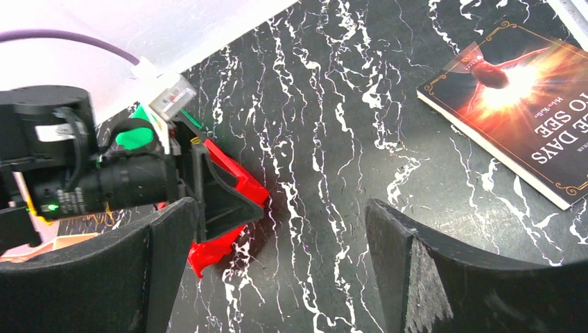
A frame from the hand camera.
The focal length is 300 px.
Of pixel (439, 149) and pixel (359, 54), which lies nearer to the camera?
Pixel (439, 149)
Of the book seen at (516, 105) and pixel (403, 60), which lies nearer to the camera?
The book seen at (516, 105)
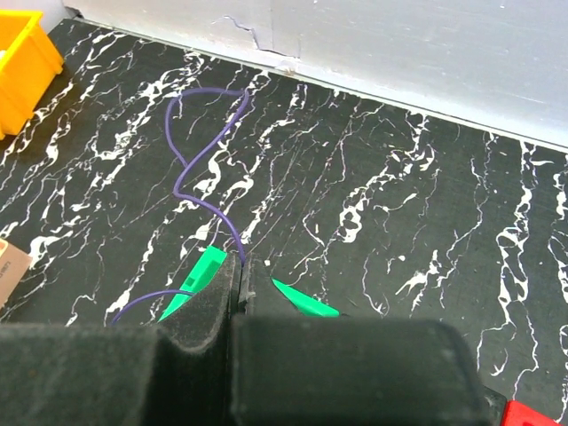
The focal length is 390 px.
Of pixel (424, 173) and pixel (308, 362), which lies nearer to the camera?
Pixel (308, 362)
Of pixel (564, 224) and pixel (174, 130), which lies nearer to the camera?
Pixel (564, 224)
